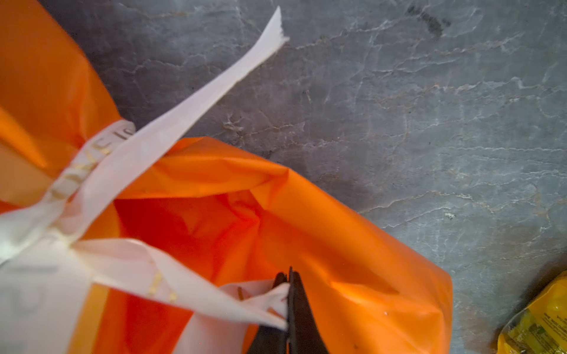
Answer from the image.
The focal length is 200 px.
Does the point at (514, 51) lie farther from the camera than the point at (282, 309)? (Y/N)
Y.

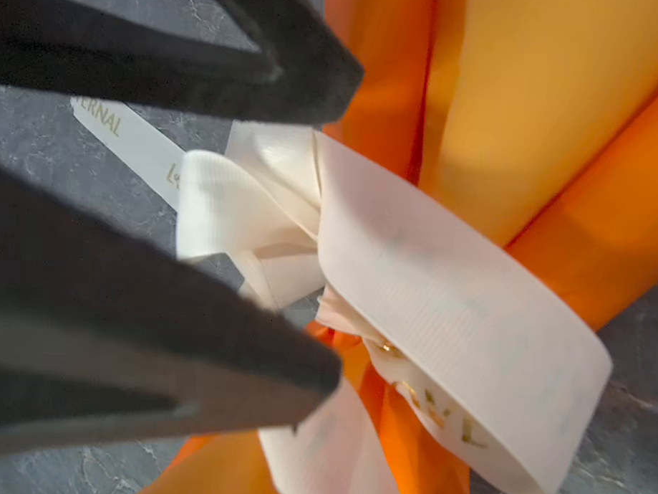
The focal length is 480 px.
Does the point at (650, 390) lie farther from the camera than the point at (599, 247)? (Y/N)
Y.

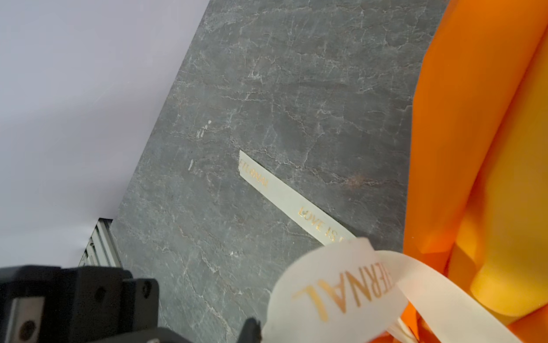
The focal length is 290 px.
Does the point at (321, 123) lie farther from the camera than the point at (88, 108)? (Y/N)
N.

